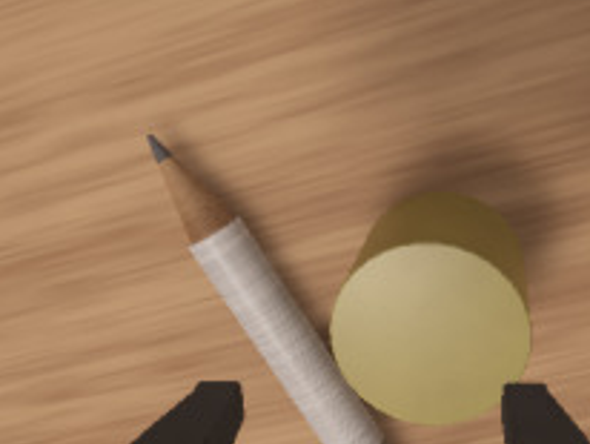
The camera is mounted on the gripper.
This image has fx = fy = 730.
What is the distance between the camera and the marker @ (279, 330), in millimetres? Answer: The depth is 217 millimetres.
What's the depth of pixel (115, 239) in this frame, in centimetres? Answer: Somewhere near 24.0 centimetres.
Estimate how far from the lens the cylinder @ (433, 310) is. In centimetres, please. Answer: Around 17.2 centimetres.
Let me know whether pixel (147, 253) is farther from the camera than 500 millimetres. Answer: no
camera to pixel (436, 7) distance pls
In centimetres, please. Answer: It's roughly 19.2 centimetres from the lens.
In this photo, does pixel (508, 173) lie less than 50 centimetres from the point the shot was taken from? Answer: yes
